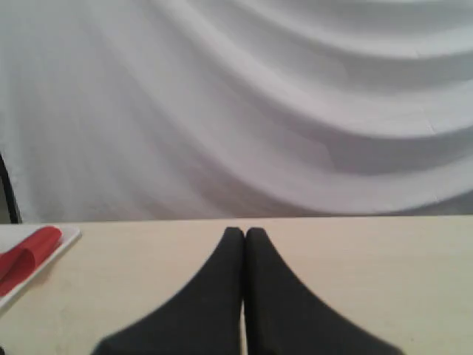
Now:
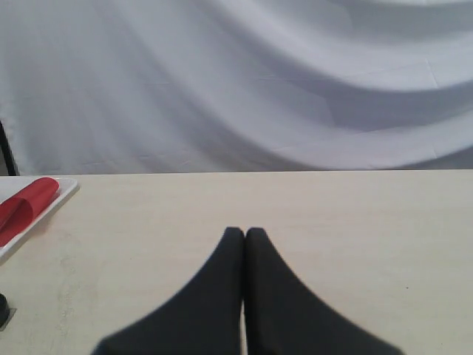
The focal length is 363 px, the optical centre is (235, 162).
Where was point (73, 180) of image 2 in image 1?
[76, 228]
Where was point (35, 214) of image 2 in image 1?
[36, 264]
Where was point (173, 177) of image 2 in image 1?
[174, 224]
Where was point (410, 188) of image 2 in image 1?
[411, 234]
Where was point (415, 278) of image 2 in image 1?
[419, 328]
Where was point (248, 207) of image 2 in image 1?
hidden
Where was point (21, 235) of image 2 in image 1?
[22, 285]
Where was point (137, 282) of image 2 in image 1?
hidden
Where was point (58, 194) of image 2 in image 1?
[60, 243]
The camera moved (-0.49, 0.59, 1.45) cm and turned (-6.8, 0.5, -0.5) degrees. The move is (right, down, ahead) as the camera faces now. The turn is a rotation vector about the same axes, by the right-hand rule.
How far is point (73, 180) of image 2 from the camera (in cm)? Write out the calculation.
Same point in image 1: (76, 228)
Lens distortion: small
Without the rotation = (76, 228) rotated by (6.8, -0.5, 0.5) degrees = (74, 183)
Parallax in y = 183 - 180 = 3 px, too small to triangulate
Depth: about 69.5 cm
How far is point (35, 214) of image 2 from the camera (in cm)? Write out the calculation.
Same point in image 1: (36, 264)
Lens distortion: small
Without the rotation = (36, 264) rotated by (6.8, -0.5, 0.5) degrees = (36, 217)
Parallax in y = 217 - 214 = 3 px, too small to triangulate
Depth: about 56.0 cm
